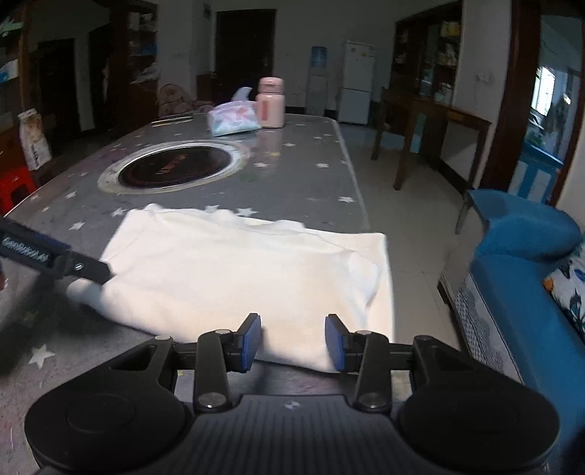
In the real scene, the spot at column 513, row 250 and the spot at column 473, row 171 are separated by 1.545 meters, point to point.
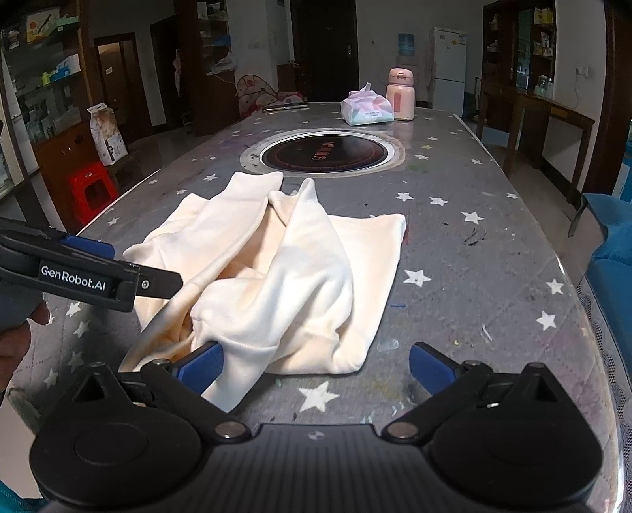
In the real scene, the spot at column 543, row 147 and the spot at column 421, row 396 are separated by 3.201 meters, point to point.
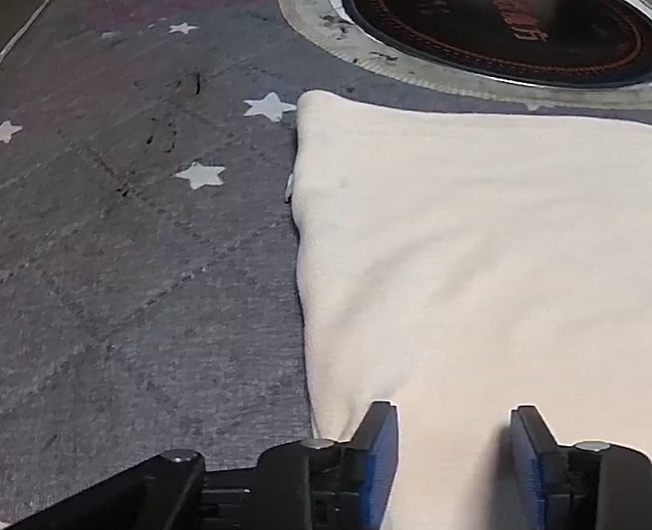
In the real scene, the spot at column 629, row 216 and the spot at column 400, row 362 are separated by 0.122 meters, point to point.
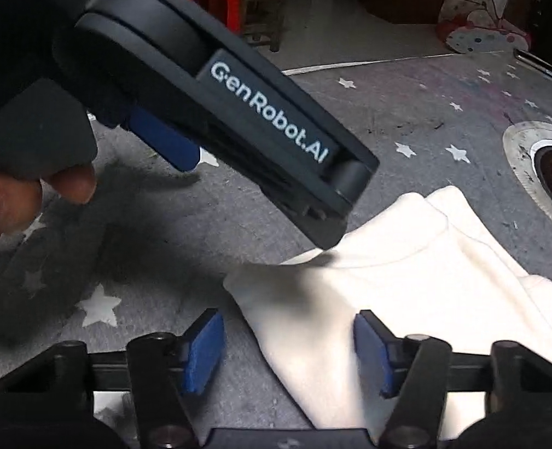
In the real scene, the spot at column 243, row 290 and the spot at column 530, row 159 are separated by 0.358 meters, point to point.
